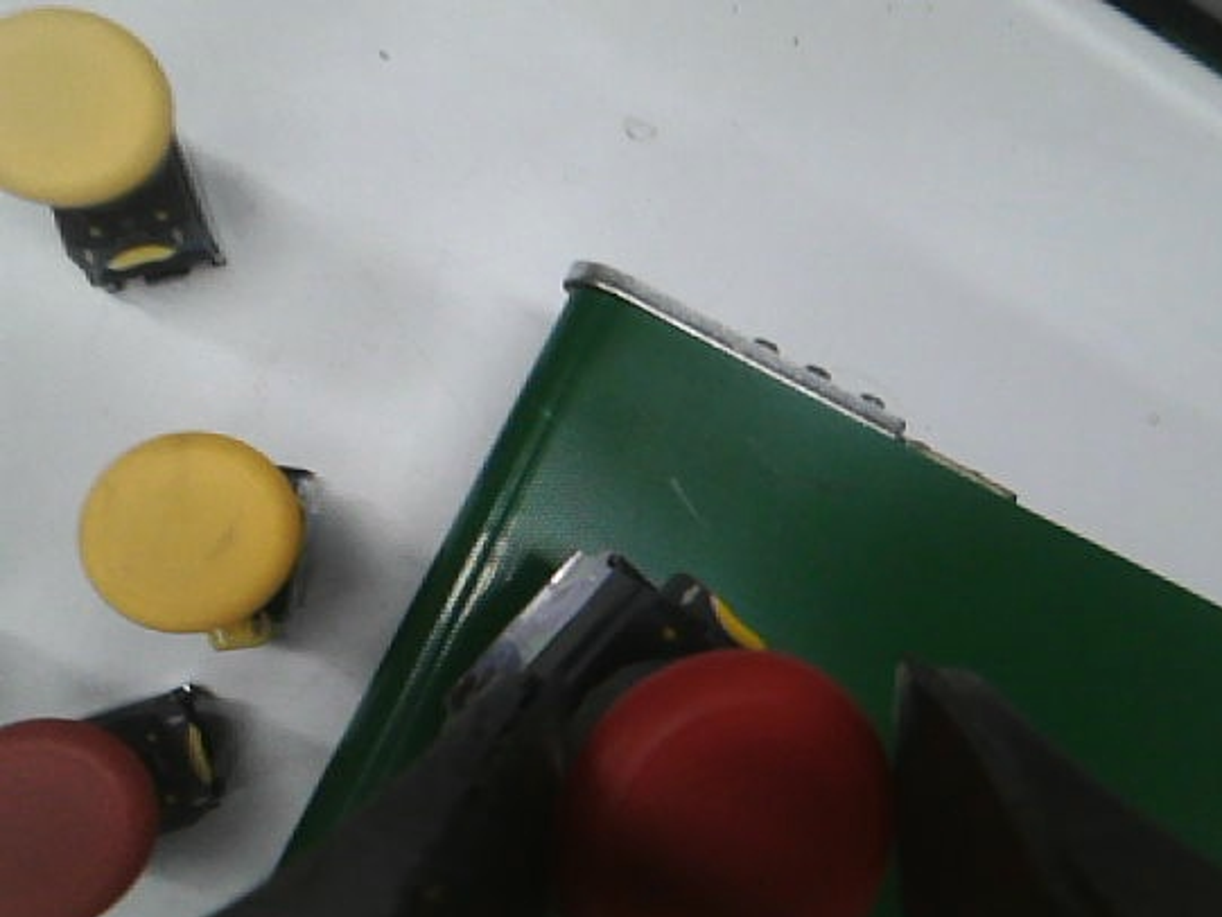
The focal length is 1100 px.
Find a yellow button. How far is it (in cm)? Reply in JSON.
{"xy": [193, 525], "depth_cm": 20.8}
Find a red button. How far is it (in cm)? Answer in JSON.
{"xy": [77, 796], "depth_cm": 19.7}
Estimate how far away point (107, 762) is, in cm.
20.0
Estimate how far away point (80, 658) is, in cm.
26.6
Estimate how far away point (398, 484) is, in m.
0.287
